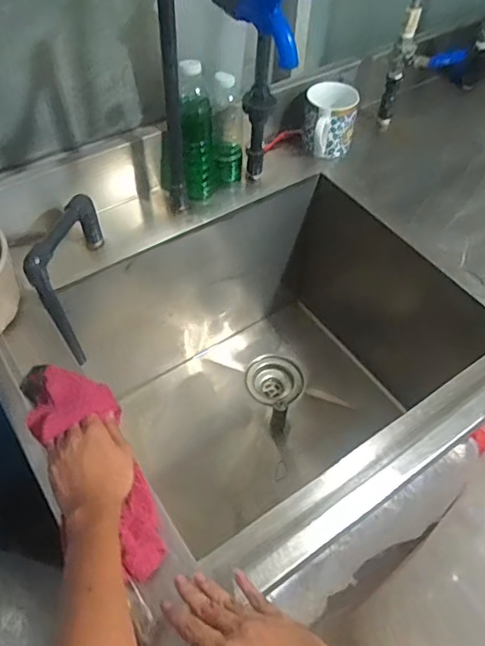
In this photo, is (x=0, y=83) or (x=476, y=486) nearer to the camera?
(x=476, y=486)

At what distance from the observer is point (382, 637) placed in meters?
0.994

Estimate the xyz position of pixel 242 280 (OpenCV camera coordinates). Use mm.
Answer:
(1, -89, 1073)

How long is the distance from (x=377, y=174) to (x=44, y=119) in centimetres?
62.4

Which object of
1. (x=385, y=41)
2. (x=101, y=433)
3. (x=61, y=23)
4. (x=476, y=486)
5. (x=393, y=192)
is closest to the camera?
(x=101, y=433)

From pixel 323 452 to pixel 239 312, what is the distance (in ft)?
1.106

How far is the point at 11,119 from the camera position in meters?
0.800

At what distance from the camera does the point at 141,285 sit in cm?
102.7

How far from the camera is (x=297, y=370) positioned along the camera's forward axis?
1078 mm

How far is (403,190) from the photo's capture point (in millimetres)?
1052

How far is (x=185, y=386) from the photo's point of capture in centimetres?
105.1

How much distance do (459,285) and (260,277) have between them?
0.416m

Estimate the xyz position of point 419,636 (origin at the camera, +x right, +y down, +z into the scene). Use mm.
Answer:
(284, 502, 826)

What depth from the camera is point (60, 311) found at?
723mm

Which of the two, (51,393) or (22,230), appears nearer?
(51,393)

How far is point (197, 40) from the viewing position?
0.736m

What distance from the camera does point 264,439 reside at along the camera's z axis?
961 mm

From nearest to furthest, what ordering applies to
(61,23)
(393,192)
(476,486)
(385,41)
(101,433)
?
(101,433)
(476,486)
(61,23)
(385,41)
(393,192)

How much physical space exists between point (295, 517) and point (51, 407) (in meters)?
0.300

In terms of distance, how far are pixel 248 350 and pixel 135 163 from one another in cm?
45.2

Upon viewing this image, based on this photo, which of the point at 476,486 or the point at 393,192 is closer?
the point at 476,486

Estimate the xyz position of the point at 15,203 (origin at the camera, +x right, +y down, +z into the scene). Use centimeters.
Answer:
(-32.4, -17.1, 73.8)

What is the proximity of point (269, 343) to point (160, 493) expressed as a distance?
38.5 cm
